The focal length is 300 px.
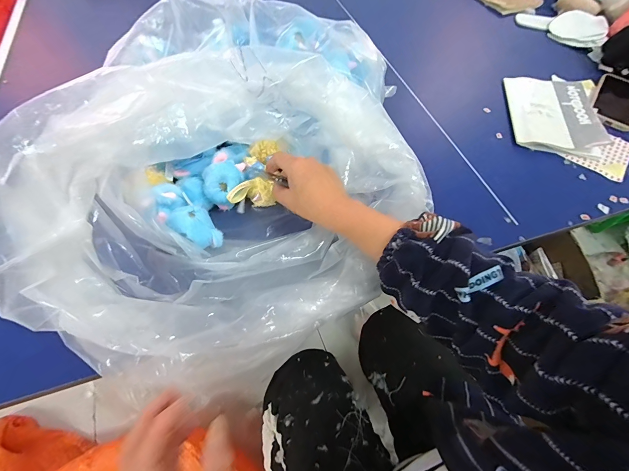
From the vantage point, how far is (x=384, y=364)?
48.2cm

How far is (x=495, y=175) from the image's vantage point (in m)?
0.474

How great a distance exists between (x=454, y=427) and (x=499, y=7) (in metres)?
0.968

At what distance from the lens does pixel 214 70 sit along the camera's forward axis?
29.5cm

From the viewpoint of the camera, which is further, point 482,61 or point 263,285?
point 482,61

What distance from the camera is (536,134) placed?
1.705 ft

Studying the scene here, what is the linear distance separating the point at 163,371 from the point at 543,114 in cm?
71.2

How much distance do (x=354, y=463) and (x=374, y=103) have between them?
45.1 centimetres

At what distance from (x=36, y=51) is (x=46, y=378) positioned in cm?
64.8

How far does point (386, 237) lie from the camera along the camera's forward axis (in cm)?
32.2

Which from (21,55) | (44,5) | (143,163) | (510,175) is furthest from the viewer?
(44,5)

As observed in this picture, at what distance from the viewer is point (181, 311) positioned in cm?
31.0

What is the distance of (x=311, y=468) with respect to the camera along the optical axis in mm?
384

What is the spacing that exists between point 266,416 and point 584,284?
2.721 ft

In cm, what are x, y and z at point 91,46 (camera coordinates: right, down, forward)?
(-49.6, -42.1, 66.8)

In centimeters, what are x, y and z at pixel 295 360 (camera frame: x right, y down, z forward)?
(-2.9, 19.1, 45.9)

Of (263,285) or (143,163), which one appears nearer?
(143,163)

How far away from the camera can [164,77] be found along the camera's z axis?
0.276m

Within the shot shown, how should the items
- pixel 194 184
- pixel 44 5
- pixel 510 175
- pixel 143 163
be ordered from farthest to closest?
pixel 44 5 > pixel 510 175 > pixel 194 184 > pixel 143 163

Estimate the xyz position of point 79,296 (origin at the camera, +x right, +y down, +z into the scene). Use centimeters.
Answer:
(-21.9, 5.8, 28.0)

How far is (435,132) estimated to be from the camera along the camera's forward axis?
1.784ft

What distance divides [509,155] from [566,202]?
0.112 m

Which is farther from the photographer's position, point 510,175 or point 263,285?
point 510,175
